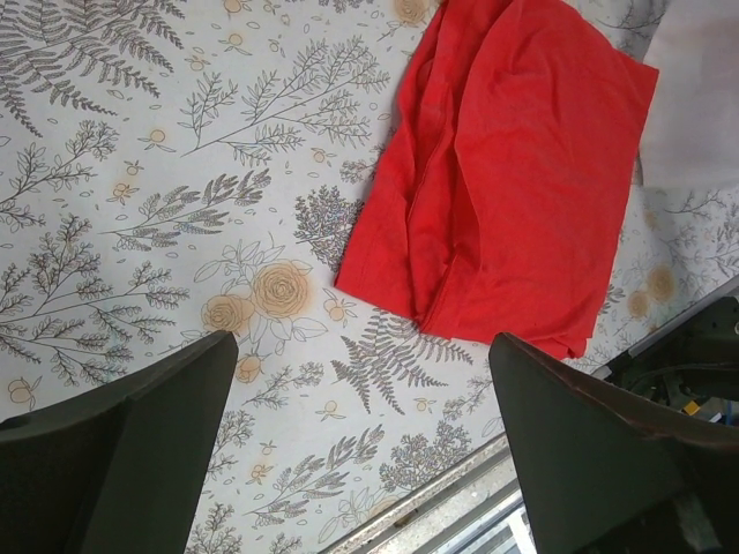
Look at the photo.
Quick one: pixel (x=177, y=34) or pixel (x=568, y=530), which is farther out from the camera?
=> For pixel (x=568, y=530) versus pixel (x=177, y=34), the deeper object is pixel (x=177, y=34).
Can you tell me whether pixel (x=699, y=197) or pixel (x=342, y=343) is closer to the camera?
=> Of the two, pixel (x=699, y=197) and pixel (x=342, y=343), the one nearest the camera is pixel (x=342, y=343).
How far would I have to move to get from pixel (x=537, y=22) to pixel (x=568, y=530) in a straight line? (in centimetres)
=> A straight line from pixel (x=537, y=22) to pixel (x=568, y=530) would be 41.3cm long.
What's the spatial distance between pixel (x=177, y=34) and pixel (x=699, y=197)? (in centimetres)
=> The distance separating pixel (x=177, y=34) and pixel (x=699, y=197) is roughly 53.3cm.
